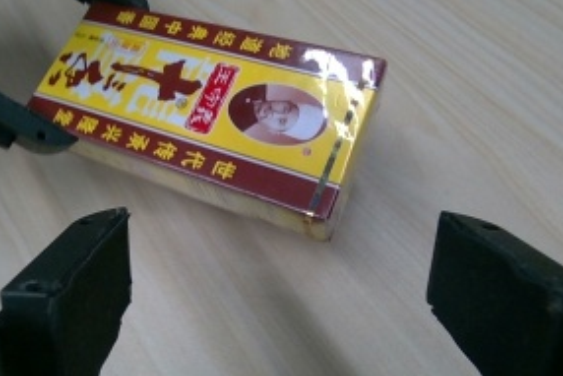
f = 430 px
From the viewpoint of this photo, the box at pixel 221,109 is 14 centimeters away.
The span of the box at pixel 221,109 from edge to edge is 6 centimeters.
